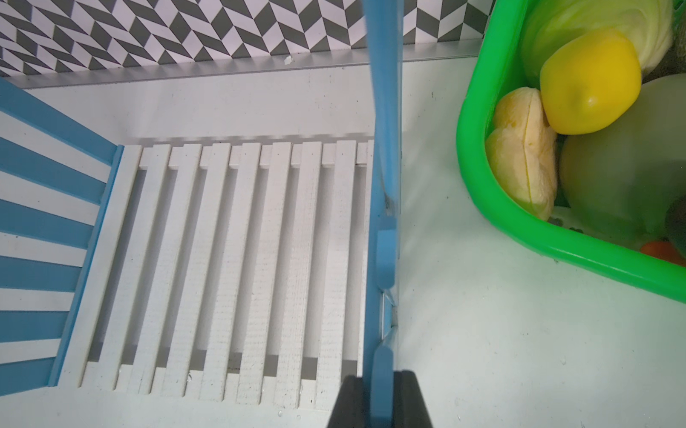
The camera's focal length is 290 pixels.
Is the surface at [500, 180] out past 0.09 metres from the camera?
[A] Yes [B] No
[A]
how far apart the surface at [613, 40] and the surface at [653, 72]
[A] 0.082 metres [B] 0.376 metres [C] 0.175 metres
[A]
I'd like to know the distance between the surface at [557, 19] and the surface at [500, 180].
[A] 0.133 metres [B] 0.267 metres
[A]
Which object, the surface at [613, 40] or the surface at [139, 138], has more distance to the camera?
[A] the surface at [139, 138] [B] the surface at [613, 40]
[A]
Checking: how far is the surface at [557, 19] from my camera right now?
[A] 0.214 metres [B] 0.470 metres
[A]
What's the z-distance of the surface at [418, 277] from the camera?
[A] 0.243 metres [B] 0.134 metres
[A]
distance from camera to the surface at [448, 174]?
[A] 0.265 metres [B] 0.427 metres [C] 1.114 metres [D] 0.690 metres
[A]
